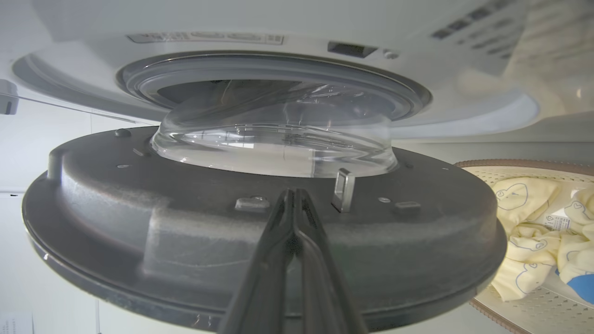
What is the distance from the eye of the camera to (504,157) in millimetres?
361

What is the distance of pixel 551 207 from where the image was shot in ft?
1.167

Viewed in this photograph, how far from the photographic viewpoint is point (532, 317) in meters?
0.332

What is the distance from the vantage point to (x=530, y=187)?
0.349 meters

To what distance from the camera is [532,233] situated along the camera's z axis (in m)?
0.363

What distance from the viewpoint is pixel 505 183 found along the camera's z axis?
38.3 centimetres

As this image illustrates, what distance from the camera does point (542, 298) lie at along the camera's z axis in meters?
0.343

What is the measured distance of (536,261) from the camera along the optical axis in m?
0.337
